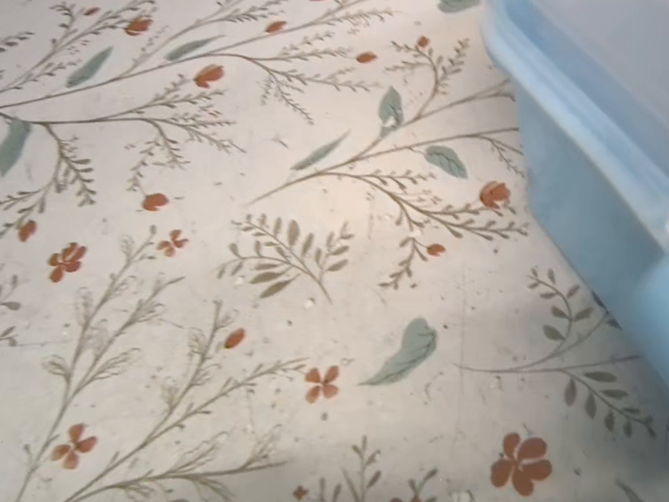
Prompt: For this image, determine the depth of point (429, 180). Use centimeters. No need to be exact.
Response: 21cm.

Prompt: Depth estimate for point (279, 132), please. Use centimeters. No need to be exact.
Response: 25cm.

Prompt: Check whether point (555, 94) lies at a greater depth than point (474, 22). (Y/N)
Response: N.

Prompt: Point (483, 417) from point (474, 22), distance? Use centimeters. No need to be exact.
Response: 18cm.

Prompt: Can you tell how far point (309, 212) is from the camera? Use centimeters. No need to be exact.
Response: 22cm.

